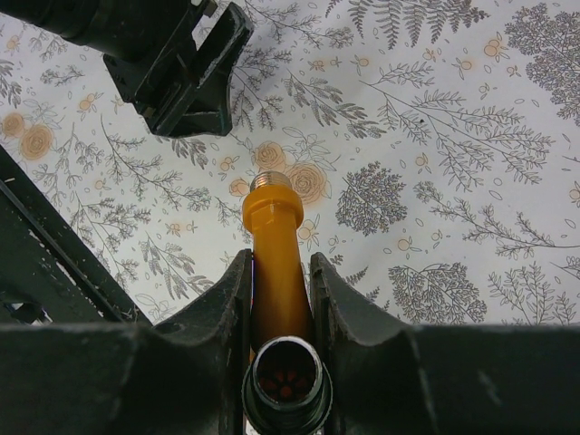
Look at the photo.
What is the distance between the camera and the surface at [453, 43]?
approx. 31 cm
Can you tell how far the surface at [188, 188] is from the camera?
approx. 33 cm
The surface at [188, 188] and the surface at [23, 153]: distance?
approx. 20 cm
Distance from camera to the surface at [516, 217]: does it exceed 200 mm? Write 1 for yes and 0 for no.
1
